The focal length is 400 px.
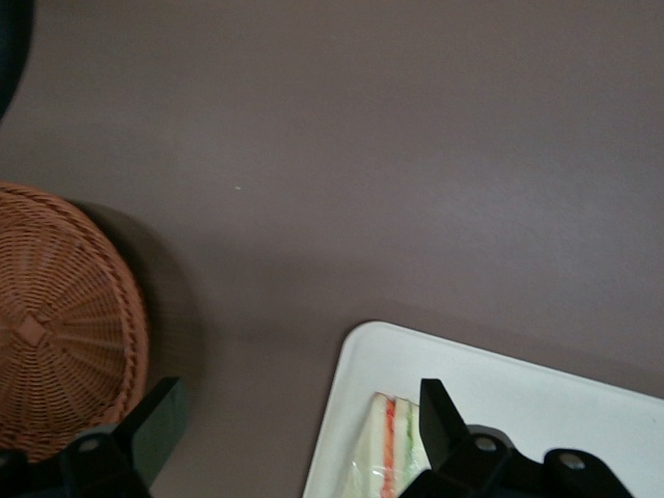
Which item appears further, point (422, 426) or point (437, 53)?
point (437, 53)

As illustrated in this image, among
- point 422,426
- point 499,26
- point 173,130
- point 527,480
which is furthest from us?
point 173,130

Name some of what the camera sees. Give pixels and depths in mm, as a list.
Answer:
- tray (519, 388): 364 mm

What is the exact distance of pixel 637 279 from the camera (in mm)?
348

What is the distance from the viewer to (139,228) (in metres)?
0.402

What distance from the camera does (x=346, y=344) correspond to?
37.5cm

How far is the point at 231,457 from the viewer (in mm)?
407

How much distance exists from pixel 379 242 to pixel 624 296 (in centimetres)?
21.9

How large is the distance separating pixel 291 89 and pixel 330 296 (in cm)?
19.7

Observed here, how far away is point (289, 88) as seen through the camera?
37.5 cm

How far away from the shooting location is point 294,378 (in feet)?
1.290

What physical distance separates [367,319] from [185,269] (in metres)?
0.187

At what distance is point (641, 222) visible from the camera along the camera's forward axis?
1.129 ft

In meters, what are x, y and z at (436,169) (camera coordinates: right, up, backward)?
(0.092, 0.077, -0.363)

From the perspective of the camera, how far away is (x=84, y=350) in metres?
0.399

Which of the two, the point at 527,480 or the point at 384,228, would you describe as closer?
the point at 527,480

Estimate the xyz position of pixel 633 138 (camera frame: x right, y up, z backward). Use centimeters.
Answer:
(25.4, 9.9, -34.1)

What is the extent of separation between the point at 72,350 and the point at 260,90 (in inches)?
12.49
